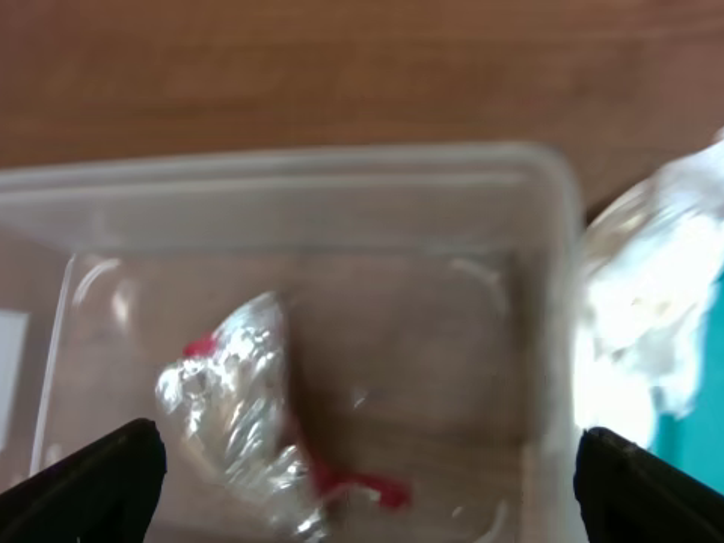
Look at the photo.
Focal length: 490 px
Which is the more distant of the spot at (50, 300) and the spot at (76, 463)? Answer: the spot at (50, 300)
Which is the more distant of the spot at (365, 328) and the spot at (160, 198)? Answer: the spot at (365, 328)
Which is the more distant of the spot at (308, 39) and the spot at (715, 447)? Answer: the spot at (308, 39)
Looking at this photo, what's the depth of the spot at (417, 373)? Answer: 258 millimeters
